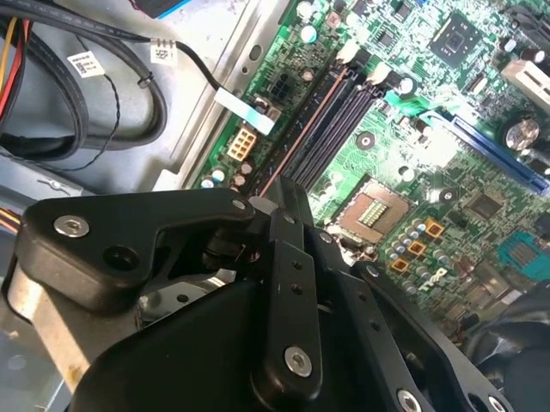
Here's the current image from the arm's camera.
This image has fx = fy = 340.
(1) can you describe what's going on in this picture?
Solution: a black robotic gripper is reaching over a green circuit board inside an open metal computer case. the board has long dark slots, a blue slot and a square socket. there are bundled black cables with white labels off to the left.
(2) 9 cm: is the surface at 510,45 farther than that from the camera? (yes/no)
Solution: Yes
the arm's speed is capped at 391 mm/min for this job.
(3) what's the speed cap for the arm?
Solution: it's capped at 391 mm/min.
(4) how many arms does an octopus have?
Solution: eight arms
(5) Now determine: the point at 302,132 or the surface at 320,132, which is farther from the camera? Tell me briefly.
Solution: The surface at 320,132 is the more distant one.
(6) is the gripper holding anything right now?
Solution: i can't clearly see anything held, since the black fingers hide whatever might be between their tips.
